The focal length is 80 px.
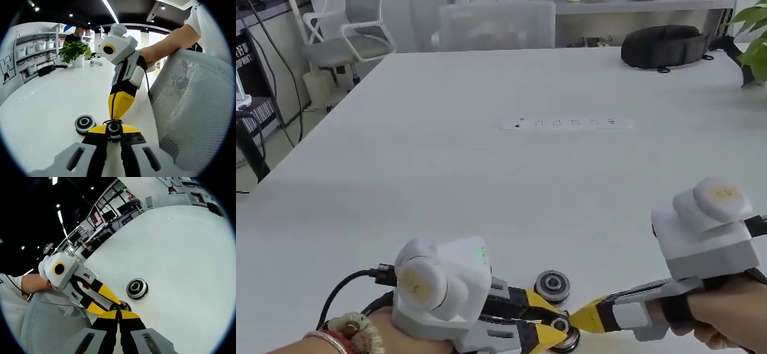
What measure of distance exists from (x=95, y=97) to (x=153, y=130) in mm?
186

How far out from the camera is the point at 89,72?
1.621 ft

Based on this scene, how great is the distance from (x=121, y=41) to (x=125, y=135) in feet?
0.505

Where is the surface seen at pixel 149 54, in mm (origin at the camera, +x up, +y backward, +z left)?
(95, -178, -88)

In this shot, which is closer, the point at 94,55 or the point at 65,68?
the point at 65,68

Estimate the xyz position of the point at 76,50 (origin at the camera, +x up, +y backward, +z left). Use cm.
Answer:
(37.6, -60.6, 38.8)

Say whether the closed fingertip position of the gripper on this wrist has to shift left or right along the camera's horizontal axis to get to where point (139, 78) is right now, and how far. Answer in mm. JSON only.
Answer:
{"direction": "right", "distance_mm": 35}

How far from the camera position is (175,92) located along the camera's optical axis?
0.160 m

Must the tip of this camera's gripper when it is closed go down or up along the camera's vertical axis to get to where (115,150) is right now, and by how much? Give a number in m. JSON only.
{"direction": "down", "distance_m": 0.040}

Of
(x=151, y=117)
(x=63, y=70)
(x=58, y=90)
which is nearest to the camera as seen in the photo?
(x=151, y=117)

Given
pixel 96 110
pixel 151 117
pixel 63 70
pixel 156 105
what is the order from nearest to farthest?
pixel 151 117 → pixel 96 110 → pixel 156 105 → pixel 63 70

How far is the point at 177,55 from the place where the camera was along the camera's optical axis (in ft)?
0.553

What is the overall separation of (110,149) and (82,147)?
7.3 cm

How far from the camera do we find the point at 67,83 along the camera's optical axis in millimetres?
338

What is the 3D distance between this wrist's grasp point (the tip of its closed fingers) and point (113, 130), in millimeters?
12

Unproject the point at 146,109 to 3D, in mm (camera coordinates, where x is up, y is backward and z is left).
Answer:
(-51, -188, -79)

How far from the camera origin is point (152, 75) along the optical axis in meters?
3.276

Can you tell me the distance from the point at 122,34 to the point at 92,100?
0.189 m

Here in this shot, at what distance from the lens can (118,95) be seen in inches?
4.98

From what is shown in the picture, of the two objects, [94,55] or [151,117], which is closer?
[151,117]

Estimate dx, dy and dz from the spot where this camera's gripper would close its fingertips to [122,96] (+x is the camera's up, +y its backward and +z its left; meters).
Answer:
(0.047, -0.004, -0.006)

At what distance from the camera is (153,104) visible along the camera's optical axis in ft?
0.733

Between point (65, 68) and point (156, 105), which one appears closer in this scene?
point (156, 105)

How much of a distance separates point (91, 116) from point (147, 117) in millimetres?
126

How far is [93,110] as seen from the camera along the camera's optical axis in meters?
0.184

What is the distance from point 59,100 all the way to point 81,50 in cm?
61.6

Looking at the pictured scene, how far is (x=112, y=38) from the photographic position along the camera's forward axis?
0.419 ft
